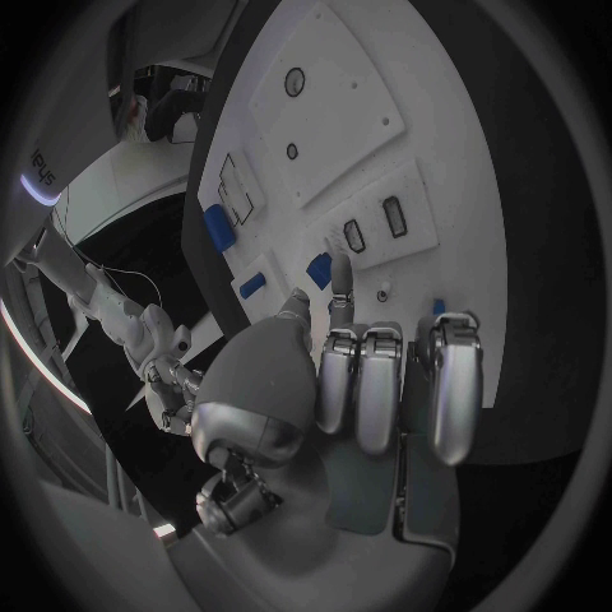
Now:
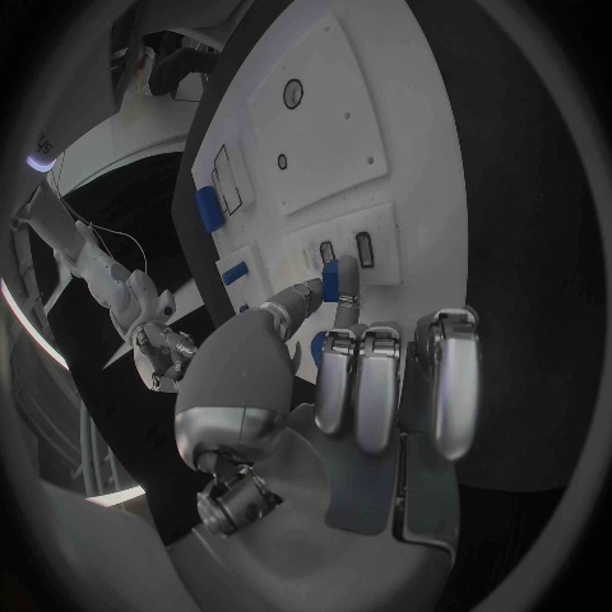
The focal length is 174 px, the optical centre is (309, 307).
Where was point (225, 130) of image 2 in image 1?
[227, 143]
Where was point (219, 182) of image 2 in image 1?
[227, 196]
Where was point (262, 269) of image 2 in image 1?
[280, 275]
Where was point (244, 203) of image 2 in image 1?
[255, 207]
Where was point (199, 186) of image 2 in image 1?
[206, 207]
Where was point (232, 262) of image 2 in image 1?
[247, 275]
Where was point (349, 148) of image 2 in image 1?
[362, 115]
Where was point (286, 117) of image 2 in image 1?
[290, 107]
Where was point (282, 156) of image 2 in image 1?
[291, 145]
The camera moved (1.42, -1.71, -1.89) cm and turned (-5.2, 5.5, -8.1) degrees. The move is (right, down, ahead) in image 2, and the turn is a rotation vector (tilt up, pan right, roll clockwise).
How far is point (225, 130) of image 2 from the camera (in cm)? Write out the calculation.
In image 1: (227, 143)
Lens distortion: too large to triangulate
Depth by eye ≈ 17.3 cm
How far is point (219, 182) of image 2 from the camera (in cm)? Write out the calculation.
In image 1: (227, 196)
Lens distortion: too large to triangulate
Depth by eye ≈ 19.9 cm
